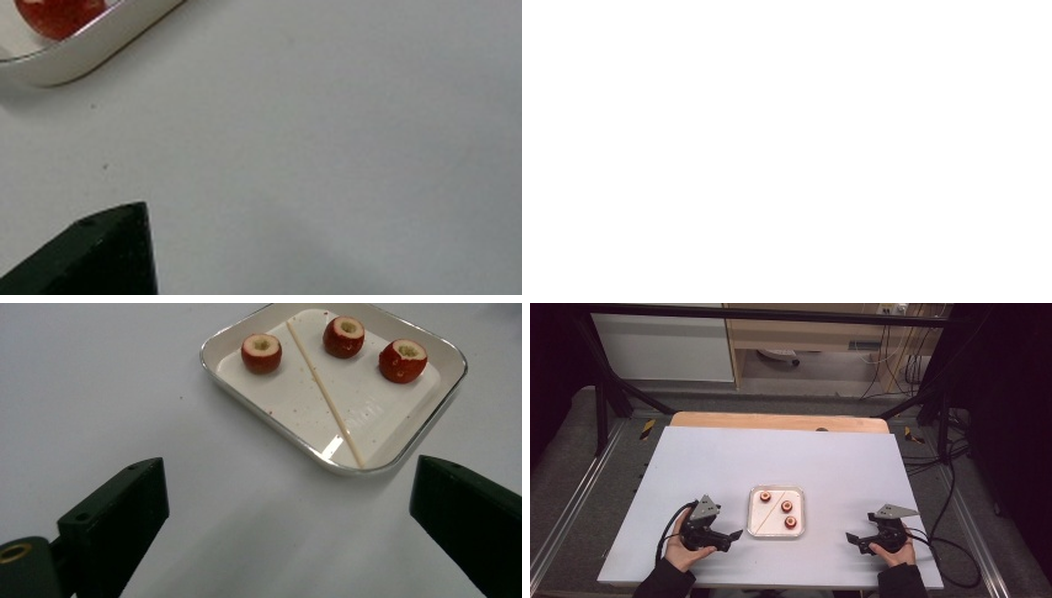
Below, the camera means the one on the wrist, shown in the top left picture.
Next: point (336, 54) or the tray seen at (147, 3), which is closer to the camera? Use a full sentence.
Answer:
From the camera's viewpoint, the closer of point (336, 54) and the tray seen at (147, 3) is point (336, 54).
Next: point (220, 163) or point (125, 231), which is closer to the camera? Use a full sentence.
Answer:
From the camera's viewpoint, the closer of point (220, 163) and point (125, 231) is point (125, 231).
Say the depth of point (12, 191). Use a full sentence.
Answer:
Along the camera's viewing axis, point (12, 191) is 0.17 m out.
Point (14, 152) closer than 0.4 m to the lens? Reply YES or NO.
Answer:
YES
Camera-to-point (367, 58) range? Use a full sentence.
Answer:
Relative to the camera, point (367, 58) sits at a depth of 0.16 m.
